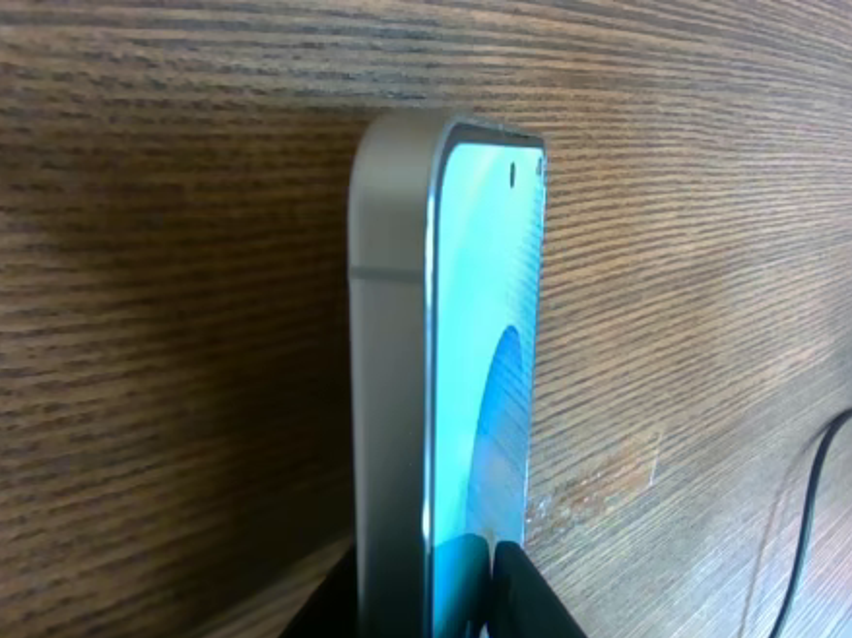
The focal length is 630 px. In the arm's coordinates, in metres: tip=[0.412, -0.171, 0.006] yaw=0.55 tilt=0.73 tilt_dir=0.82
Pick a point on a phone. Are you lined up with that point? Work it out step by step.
Phone: pixel (449, 171)
Where the gripper would land, going straight down: (360, 518)
Error right in the image: about -0.012 m (measured parallel to the ground, though from here the point appears right of the landing spot)
Error up in the image: about 0.058 m
Image right, in the arm's axes = (cos(yaw), sin(yaw)) = (cos(0.55), sin(0.55)) = (0.853, 0.523)
Image up, in the arm's axes = (-sin(yaw), cos(yaw)) = (-0.523, 0.853)
Move = error right * image right + error up * image up = -0.012 * (0.853, 0.523) + 0.058 * (-0.523, 0.853) = (-0.041, 0.043) m
Target = tip + move = (0.412, -0.171) + (-0.041, 0.043) = (0.371, -0.128) m
Length of the move = sqrt((-0.041)^2 + 0.043^2) = 0.059 m
Lined up (within 0.02 m)? 0.059 >= 0.02, so no
